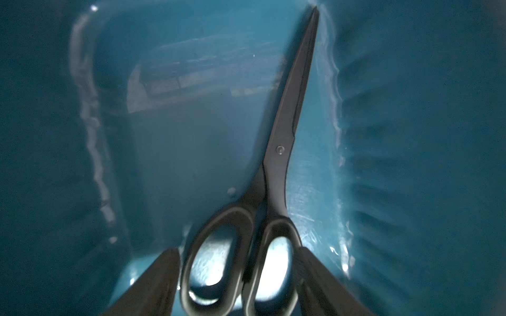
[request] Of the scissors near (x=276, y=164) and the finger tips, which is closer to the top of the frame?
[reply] the scissors near (x=276, y=164)
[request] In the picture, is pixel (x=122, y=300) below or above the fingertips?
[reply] below
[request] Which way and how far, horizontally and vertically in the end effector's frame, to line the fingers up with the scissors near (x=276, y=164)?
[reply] 2.1 centimetres to the right, then 3.5 centimetres up
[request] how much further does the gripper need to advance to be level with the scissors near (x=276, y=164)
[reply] ~3.2 centimetres
